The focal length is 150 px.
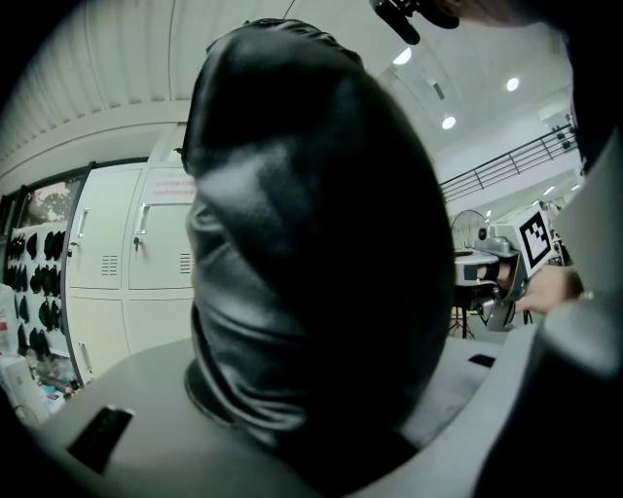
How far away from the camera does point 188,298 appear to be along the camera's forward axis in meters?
0.340

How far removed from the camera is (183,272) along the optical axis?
349 millimetres

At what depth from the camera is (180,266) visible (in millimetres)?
347

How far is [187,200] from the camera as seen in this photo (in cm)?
38.6

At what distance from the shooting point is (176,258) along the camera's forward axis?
346 mm
